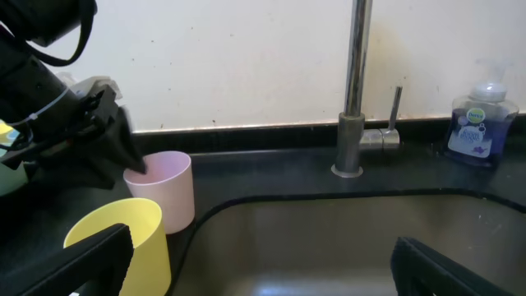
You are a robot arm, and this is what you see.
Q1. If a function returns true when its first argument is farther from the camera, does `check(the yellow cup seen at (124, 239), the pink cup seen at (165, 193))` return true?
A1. no

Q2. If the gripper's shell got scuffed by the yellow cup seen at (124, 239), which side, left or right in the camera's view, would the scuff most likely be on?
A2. left

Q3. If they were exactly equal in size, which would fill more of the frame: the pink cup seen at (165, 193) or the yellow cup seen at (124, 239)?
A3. the yellow cup

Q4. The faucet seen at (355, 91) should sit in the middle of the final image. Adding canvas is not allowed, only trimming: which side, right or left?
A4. left

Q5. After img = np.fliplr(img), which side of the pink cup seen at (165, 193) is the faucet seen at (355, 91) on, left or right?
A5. left

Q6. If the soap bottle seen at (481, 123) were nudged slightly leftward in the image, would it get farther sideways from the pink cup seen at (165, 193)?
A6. no

